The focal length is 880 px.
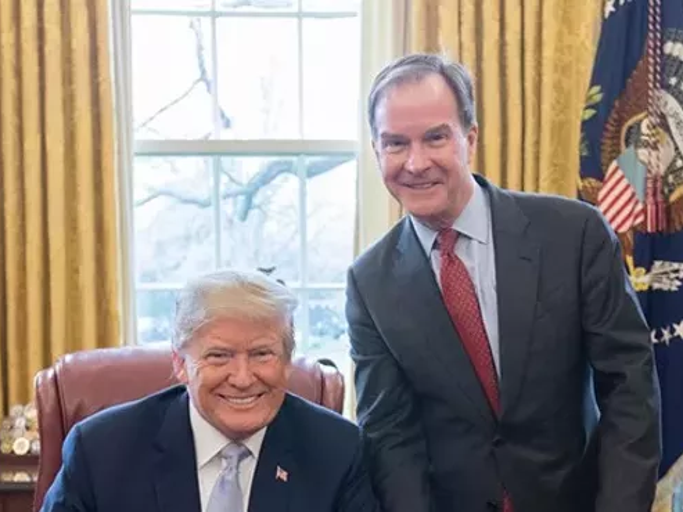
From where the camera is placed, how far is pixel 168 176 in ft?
9.26

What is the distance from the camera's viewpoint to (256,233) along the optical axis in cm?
287

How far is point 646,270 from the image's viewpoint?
234 centimetres

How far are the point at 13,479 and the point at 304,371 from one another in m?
0.93

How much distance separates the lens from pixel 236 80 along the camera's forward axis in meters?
2.82

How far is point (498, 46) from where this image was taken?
2440 millimetres

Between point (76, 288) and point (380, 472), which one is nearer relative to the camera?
point (380, 472)

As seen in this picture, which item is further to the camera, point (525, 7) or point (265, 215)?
point (265, 215)

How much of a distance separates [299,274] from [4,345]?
3.04ft

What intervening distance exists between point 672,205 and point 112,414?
1.54 metres

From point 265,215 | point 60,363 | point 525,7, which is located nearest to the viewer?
point 60,363

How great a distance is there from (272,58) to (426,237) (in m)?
1.41

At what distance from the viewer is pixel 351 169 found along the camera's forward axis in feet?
9.30

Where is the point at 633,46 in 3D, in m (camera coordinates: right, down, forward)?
(0.77, -0.55, 2.32)

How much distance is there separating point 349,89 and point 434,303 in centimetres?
142

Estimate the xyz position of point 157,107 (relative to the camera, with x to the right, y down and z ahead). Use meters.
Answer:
(-0.59, -0.47, 2.79)

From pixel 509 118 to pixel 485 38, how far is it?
0.23 meters

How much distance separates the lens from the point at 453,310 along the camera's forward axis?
5.06 feet

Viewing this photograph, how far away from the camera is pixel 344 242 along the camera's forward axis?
288 centimetres

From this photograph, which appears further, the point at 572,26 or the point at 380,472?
the point at 572,26

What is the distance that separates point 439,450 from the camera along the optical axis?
1577 mm

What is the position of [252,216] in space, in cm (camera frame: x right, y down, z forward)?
(-29, -13, 286)

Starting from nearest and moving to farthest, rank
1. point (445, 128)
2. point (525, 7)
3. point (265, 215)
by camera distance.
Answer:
point (445, 128)
point (525, 7)
point (265, 215)
